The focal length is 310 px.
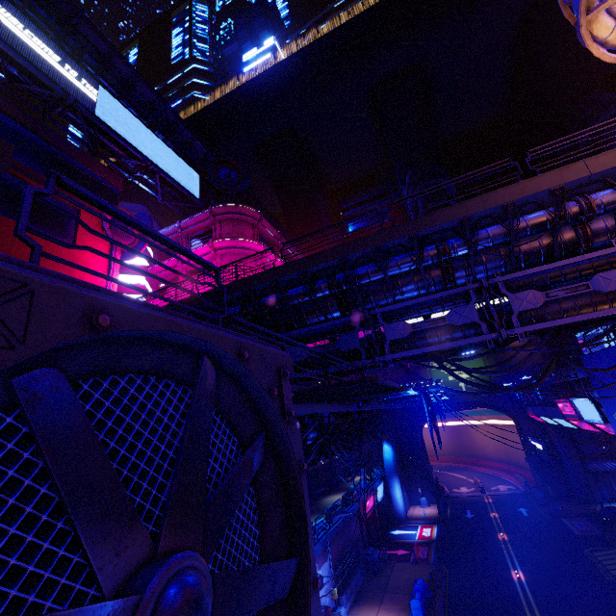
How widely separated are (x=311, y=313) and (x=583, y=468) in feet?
129

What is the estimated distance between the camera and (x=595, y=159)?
10609 millimetres

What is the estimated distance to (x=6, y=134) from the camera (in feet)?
73.1

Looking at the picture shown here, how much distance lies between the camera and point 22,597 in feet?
5.36

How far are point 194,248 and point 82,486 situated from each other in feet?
118

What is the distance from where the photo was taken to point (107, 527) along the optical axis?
1.96 metres

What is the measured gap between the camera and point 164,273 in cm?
3672

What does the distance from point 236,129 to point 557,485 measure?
76743mm

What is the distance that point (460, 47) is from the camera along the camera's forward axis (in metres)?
52.4

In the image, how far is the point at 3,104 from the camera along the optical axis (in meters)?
22.4

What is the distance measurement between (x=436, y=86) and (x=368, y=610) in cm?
7520

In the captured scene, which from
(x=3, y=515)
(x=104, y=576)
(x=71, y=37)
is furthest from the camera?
(x=71, y=37)

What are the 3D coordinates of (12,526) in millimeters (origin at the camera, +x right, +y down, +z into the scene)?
(-1618, 1197, 1684)

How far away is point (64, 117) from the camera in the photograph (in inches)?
1065

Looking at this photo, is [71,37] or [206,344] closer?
[206,344]

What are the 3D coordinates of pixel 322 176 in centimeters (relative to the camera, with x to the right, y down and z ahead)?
(366, -3223, 7556)

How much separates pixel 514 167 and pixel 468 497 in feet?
203

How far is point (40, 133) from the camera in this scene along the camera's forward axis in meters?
24.4

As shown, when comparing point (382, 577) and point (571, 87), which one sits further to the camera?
point (571, 87)

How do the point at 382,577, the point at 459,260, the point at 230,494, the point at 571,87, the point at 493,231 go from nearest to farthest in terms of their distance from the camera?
the point at 230,494
the point at 493,231
the point at 459,260
the point at 382,577
the point at 571,87

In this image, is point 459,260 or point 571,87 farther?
point 571,87

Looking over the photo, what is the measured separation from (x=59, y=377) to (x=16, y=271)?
721 mm

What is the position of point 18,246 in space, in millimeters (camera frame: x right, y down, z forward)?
(-19500, -4121, 20766)
